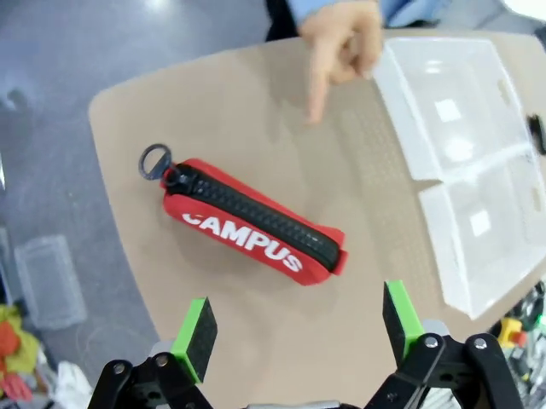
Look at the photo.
est. distance the spot at (511,352) to the red pouch at (252,225) = 92.8 cm
camera-to-red pouch at (252,225) distance = 29.2 cm
the spot at (169,73) / the spot at (244,260) distance = 27.4 cm
sensor-to-spot at (316,262) distance = 30.9 cm
depth excess of the spot at (49,255) over the spot at (511,352) = 43.8 cm
farther one between the spot at (169,73) and the spot at (187,348) = The spot at (169,73)
depth to the spot at (380,232) = 43.4 cm
